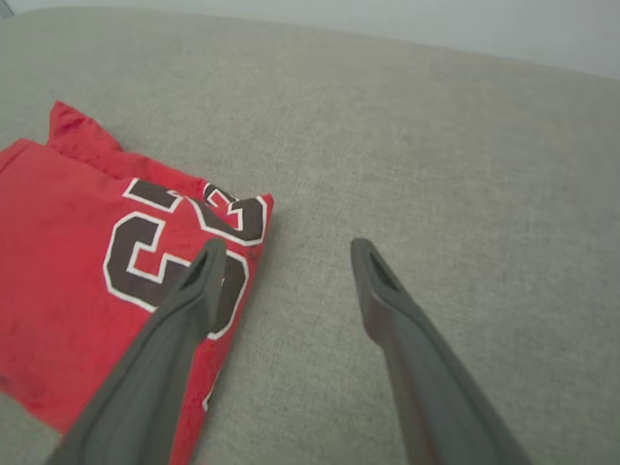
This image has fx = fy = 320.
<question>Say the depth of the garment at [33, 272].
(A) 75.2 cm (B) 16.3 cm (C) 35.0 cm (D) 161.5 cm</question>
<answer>(B) 16.3 cm</answer>
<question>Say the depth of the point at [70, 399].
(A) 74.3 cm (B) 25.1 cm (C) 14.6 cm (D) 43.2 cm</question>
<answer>(C) 14.6 cm</answer>
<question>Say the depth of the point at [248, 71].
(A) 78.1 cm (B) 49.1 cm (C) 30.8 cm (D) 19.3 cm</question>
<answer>(C) 30.8 cm</answer>
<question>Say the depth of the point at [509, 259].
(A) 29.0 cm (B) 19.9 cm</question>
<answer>(B) 19.9 cm</answer>
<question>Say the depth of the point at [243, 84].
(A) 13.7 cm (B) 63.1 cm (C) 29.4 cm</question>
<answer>(C) 29.4 cm</answer>
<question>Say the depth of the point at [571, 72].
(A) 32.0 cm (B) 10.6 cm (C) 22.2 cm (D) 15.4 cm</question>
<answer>(A) 32.0 cm</answer>
